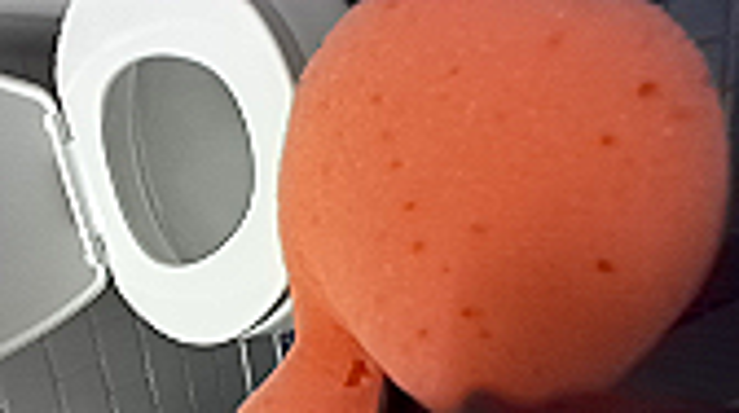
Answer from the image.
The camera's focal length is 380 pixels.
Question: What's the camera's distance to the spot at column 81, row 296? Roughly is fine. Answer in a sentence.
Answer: The camera sees the spot at column 81, row 296 at a depth of 20 inches.

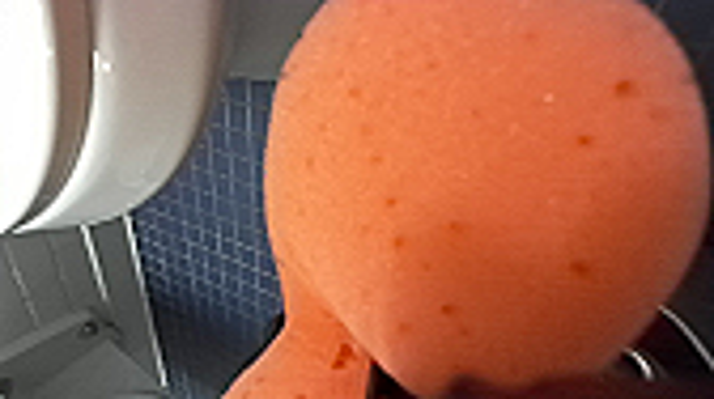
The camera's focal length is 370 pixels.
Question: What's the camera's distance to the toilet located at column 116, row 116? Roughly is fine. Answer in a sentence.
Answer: The camera sees the toilet located at column 116, row 116 at a depth of 6 inches.

